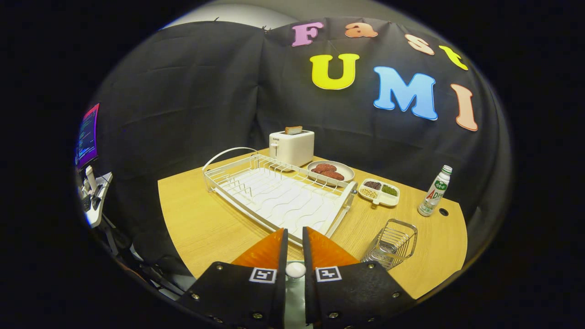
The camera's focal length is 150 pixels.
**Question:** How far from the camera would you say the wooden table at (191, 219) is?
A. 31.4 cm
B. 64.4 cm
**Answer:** A

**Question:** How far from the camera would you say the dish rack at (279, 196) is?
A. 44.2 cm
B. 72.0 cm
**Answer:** A

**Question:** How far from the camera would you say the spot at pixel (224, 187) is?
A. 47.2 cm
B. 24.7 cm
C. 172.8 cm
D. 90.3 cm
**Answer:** A

